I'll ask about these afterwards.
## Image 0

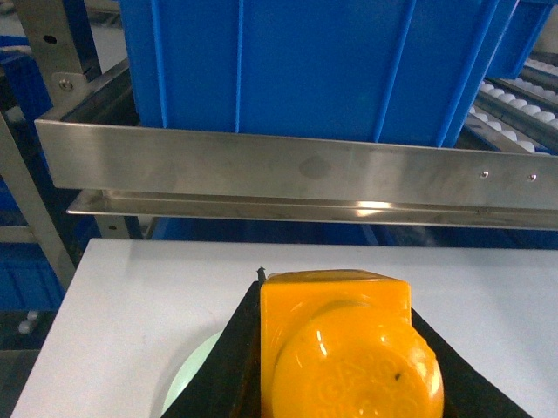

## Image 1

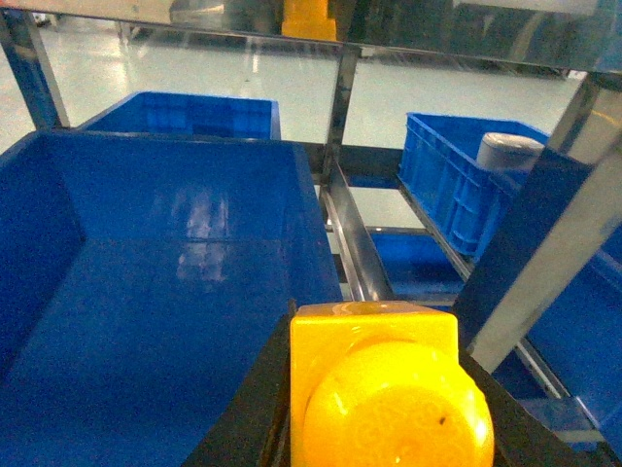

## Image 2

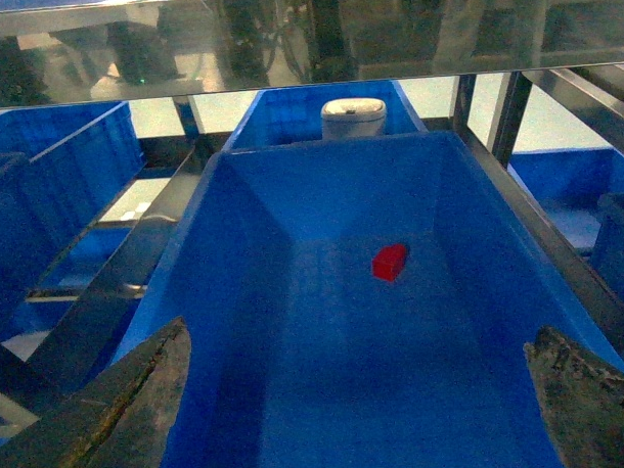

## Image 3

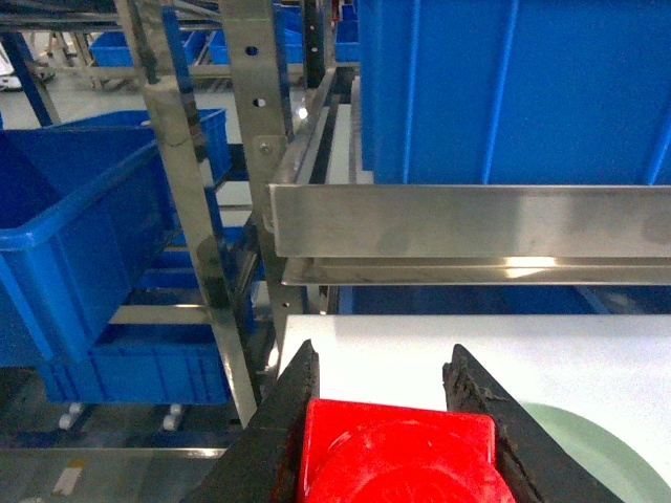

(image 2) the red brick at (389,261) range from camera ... 0.58 m.
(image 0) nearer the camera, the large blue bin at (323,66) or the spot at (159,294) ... The large blue bin at (323,66).
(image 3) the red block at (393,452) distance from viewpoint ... 0.06 m.
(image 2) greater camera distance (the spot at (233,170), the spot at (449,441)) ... The spot at (233,170).
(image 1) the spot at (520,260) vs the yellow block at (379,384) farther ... The spot at (520,260).
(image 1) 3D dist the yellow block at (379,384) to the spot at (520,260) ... 0.21 m.
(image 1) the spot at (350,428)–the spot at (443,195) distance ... 0.78 m.
